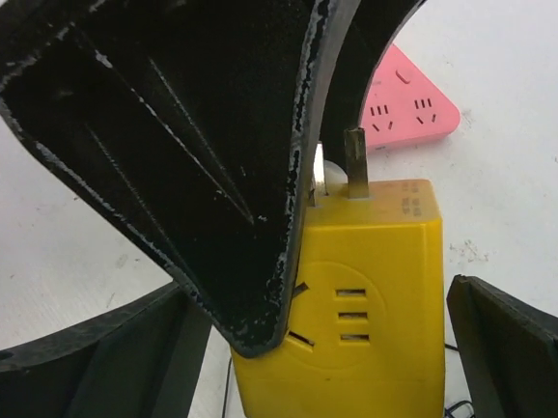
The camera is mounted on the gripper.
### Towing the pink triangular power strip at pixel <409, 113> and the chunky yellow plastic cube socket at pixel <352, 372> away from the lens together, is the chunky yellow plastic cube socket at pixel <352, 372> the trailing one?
Yes.

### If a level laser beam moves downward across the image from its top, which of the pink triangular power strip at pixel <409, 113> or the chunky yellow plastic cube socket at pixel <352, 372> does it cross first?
The pink triangular power strip.

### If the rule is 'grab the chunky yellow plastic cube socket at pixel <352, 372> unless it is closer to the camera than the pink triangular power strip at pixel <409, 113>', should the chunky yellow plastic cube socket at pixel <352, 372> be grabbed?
No.

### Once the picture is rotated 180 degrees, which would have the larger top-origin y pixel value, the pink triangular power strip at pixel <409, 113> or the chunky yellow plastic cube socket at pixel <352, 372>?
The pink triangular power strip.

